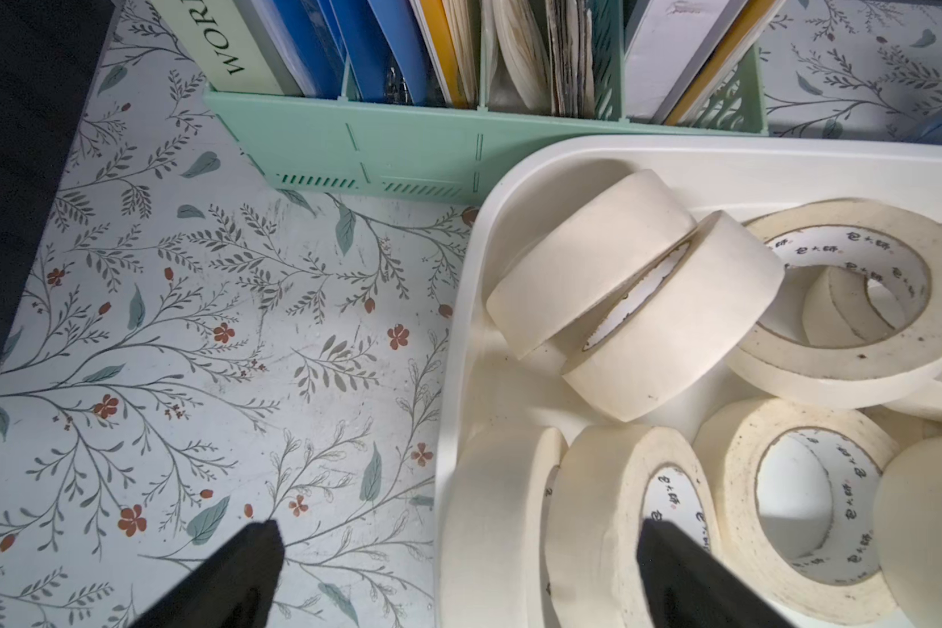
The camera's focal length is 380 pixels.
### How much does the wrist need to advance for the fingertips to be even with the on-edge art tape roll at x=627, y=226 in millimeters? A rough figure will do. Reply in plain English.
The forward offset of the on-edge art tape roll at x=627, y=226 from the gripper's fingertips along the gripper's axis is 106 mm.

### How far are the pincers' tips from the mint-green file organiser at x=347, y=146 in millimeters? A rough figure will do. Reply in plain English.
Measured from the fingertips, the mint-green file organiser is 230 mm away.

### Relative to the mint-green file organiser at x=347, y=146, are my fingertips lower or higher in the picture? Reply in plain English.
In the picture, the fingertips appear lower than the mint-green file organiser at x=347, y=146.

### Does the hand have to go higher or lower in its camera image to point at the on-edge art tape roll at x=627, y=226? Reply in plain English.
In this camera frame, the fingers aim at the on-edge art tape roll at x=627, y=226 once they move up.

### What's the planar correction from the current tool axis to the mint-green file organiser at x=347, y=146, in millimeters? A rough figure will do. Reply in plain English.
The alignment correction needed for the mint-green file organiser at x=347, y=146 in the tool frame is 69 mm to the left and 72 mm up.

